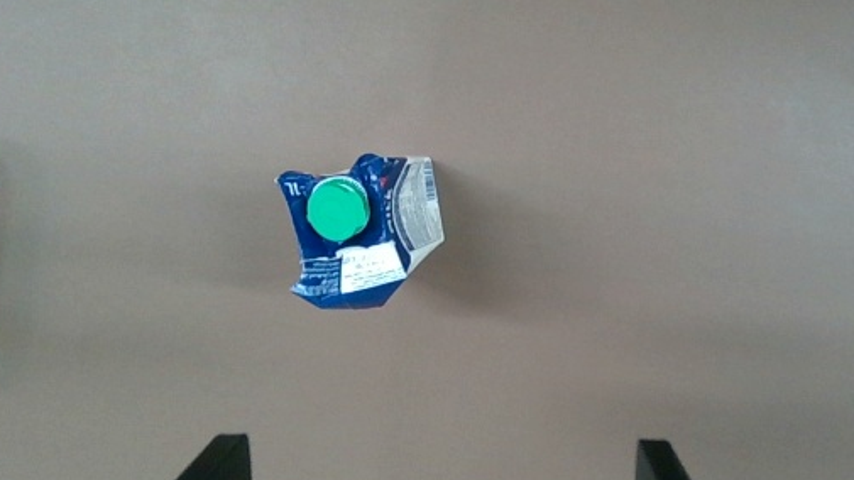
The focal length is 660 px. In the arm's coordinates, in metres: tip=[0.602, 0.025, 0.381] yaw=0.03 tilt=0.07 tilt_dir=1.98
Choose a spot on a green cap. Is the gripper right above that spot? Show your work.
Green cap: pixel (340, 198)
Where the gripper would land: (487, 264)
Error right in the image ≈ -0.071 m
Error up in the image ≈ 0.060 m
Image right, in the arm's axes = (cos(yaw), sin(yaw)) = (cos(0.03), sin(0.03)) = (1.000, 0.030)
Image up, in the arm's axes = (-sin(yaw), cos(yaw)) = (-0.030, 1.000)
Move = error right × image right + error up × image up = -0.071 × (1.000, 0.030) + 0.060 × (-0.030, 1.000) = (-0.073, 0.058) m
New position = tip + move = (0.602, 0.025) + (-0.073, 0.058) = (0.529, 0.083) m
Distance to move = √((-0.073)² + 0.058²) = 0.093 m
Lined up (within 0.02 m)? 0.093 ≥ 0.02, so no
